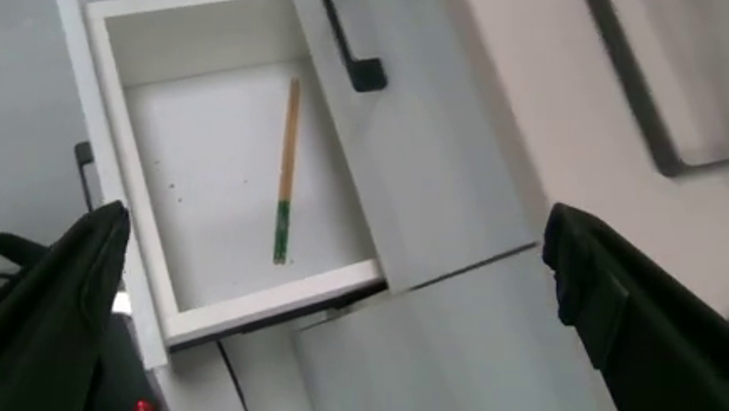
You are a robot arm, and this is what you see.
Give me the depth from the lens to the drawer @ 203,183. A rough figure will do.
61cm
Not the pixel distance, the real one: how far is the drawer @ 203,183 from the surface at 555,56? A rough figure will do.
44cm
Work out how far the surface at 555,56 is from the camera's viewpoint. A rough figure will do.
27cm
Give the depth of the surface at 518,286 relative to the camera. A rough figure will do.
29cm
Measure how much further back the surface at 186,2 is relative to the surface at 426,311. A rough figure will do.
12cm
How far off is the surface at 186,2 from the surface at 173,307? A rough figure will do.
30cm
